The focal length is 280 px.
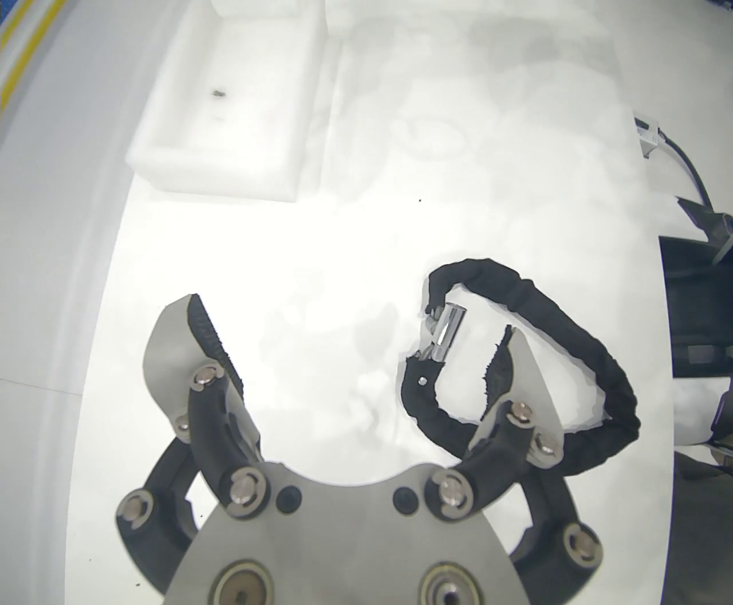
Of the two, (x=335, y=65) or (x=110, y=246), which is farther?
(x=110, y=246)

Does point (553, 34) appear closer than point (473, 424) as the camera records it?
No

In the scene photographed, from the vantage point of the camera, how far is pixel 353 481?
0.784 ft

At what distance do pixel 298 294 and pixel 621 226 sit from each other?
356mm

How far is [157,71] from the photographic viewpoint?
1.108 metres

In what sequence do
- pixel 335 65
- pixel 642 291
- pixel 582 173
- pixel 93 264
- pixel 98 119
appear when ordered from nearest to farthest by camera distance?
pixel 642 291, pixel 582 173, pixel 335 65, pixel 93 264, pixel 98 119

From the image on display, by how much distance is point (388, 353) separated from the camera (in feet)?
0.853

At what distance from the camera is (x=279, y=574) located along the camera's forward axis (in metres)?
0.050

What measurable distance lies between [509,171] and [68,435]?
1.293m

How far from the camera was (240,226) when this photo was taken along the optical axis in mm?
289

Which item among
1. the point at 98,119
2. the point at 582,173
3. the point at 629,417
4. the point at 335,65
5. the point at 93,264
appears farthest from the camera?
the point at 98,119

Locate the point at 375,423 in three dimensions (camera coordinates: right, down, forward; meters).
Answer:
(0.022, 0.105, 0.248)

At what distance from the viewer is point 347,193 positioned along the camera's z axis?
29.4 cm

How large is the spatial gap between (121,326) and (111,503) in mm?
167

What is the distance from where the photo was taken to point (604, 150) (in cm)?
29.8

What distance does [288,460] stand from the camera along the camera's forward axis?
0.243 m

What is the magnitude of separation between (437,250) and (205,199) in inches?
10.03

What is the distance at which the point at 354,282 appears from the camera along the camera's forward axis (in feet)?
0.900

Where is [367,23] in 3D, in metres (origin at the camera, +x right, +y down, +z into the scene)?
(0.022, -0.377, 0.341)

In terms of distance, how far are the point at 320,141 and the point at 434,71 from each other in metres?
0.173

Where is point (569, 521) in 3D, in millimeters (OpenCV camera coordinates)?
(54, 53, 63)

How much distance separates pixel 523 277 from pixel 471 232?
0.069 metres
